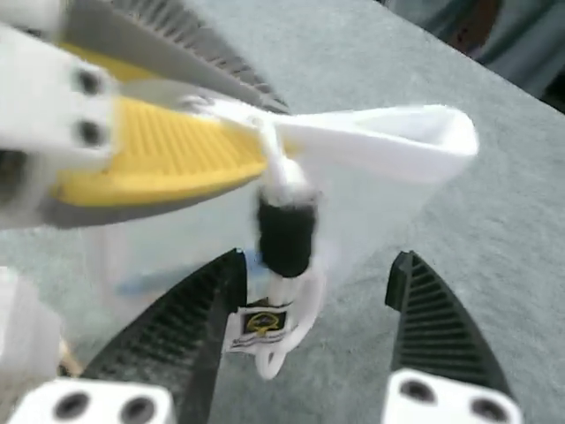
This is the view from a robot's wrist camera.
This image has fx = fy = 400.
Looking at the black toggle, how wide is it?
16 mm
